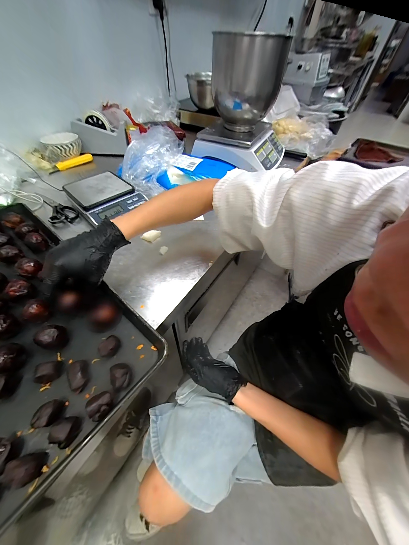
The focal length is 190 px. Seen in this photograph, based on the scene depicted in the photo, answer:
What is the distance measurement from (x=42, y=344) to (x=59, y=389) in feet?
0.23

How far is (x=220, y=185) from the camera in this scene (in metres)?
0.35

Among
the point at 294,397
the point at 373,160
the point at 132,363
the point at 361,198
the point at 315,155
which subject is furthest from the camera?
the point at 373,160

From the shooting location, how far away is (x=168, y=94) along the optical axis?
974mm

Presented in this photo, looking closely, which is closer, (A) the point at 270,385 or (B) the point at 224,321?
(A) the point at 270,385

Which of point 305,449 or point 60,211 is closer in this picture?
point 305,449

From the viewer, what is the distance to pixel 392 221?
19.8cm

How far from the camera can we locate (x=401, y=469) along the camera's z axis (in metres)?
0.23

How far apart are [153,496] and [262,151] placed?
0.88 meters

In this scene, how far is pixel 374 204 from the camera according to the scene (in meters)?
0.20

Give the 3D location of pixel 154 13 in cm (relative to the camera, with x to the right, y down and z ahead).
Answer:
(-21.4, -112.0, 83.2)

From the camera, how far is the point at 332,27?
1646mm

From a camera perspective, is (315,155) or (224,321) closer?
(315,155)

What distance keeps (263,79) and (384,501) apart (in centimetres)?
93.1

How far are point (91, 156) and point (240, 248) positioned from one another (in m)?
0.71

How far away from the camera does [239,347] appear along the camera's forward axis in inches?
20.33

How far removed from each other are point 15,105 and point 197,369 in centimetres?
126.1

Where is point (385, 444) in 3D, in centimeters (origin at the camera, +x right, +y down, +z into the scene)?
(24.6, 23.5, 26.2)

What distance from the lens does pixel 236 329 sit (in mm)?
1105

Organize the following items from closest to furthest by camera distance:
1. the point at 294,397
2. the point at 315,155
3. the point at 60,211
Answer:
1. the point at 294,397
2. the point at 60,211
3. the point at 315,155

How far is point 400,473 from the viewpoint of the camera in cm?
23.2

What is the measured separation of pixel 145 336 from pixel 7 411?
7.73 inches

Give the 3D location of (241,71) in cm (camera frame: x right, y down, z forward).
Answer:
(10.0, -54.0, 51.6)
